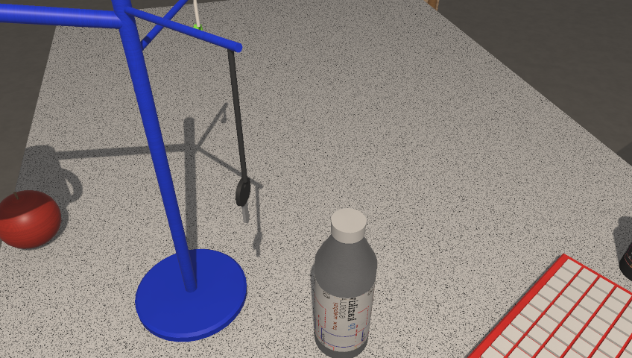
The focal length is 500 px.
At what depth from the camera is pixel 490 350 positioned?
0.51m

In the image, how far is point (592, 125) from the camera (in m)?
2.47

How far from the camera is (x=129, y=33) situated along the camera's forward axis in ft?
1.21

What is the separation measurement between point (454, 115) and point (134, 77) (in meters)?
0.61

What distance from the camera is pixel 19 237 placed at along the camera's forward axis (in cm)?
59.1

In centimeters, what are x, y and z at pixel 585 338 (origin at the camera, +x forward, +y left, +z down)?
(51.5, -27.7, 16.4)

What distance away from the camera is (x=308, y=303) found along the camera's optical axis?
0.57m

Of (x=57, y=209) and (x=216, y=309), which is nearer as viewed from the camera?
(x=216, y=309)

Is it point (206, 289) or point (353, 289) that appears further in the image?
point (206, 289)

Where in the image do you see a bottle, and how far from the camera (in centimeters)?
(344,286), 43.9 centimeters

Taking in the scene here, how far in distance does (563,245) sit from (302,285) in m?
0.34

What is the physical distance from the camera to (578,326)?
52.7 cm

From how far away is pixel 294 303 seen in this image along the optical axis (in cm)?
56.8

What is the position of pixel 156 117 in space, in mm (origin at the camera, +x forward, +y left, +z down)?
(419, 134, -51)

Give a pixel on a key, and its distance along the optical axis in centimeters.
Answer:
(243,198), 35.5 centimeters

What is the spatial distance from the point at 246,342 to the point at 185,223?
0.668 feet

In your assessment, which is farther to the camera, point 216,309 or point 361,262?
point 216,309

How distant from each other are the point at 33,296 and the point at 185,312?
0.18m

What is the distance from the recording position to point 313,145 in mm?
801
